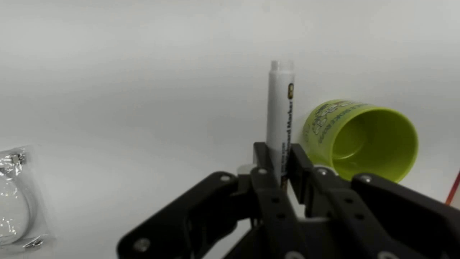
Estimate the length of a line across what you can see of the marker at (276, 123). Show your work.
True span ≈ 1.4 cm
Edges: (267, 123), (291, 125)
Apparent span = √((291 − 267)² + (125 − 123)²) = 24 px
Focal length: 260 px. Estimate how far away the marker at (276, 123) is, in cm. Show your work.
Distance = focal length × true span ÷ apparent span = 260 × 1.4 ÷ 24 = 15.2 cm
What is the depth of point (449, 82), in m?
0.337
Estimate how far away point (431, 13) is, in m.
0.319
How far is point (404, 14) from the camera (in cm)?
31.9
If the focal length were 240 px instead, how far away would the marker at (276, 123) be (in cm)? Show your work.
Distance = focal length × true span ÷ apparent span = 240 × 1.4 ÷ 24 = 14.0 cm
